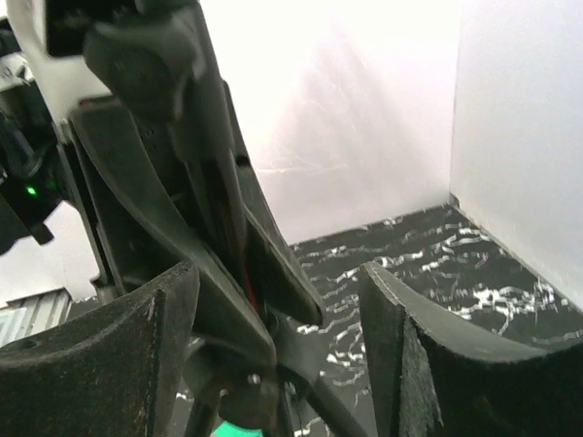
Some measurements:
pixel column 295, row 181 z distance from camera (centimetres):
74
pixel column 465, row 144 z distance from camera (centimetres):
75
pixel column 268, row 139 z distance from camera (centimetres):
69
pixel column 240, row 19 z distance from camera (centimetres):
59
